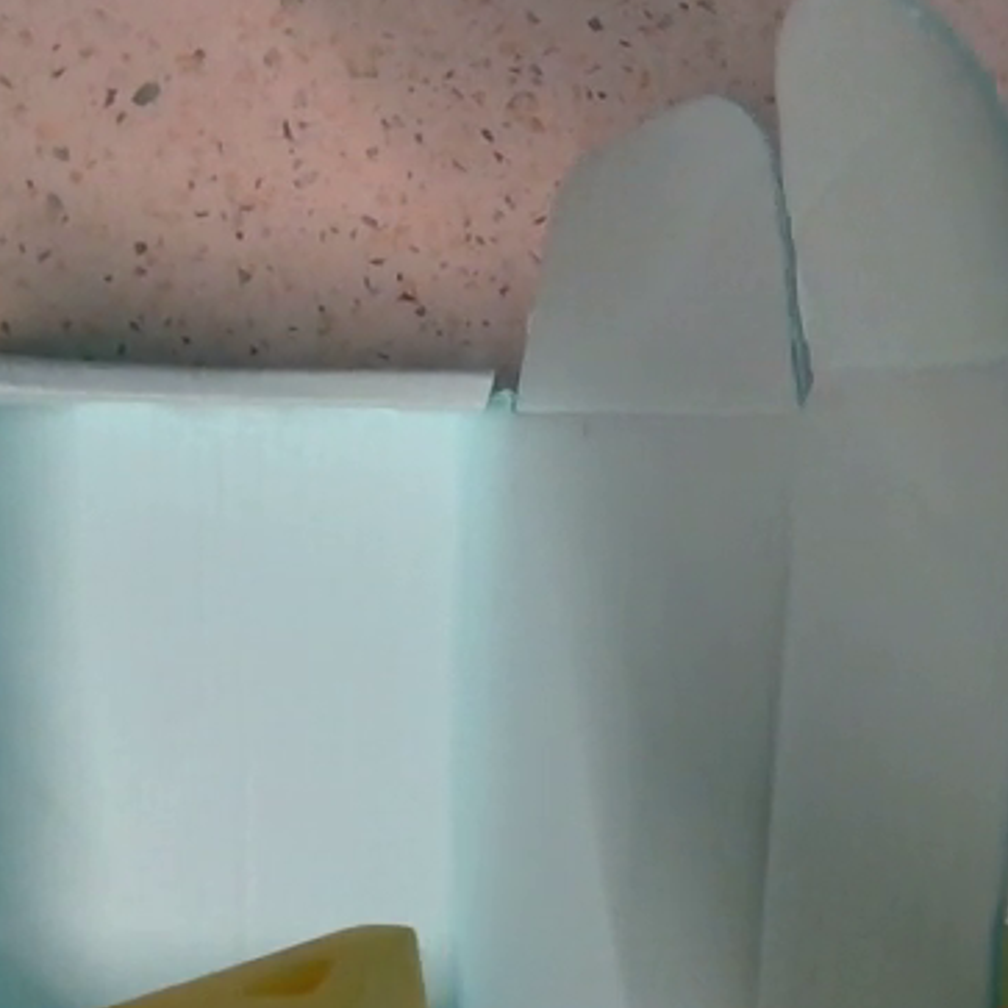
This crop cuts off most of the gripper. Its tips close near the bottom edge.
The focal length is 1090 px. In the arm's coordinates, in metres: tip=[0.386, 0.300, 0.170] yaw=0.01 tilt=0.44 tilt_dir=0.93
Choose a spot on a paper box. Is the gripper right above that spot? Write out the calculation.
Paper box: at (168, 617)
Where the gripper would land: (511, 687)
Error right in the image ≈ -0.066 m
Error up in the image ≈ 0.012 m
Image right, in the arm's axes = (cos(yaw), sin(yaw)) = (cos(0.01), sin(0.01)) = (1.000, 0.010)
Image up, in the arm's axes = (-sin(yaw), cos(yaw)) = (-0.010, 1.000)
Move = error right × image right + error up × image up = -0.066 × (1.000, 0.010) + 0.012 × (-0.010, 1.000) = (-0.066, 0.011) m
New position = tip + move = (0.386, 0.300) + (-0.066, 0.011) = (0.320, 0.311) m
Length of the move = √((-0.066)² + 0.011²) = 0.067 m
Lined up (within 0.02 m)? 0.067 ≥ 0.02, so no
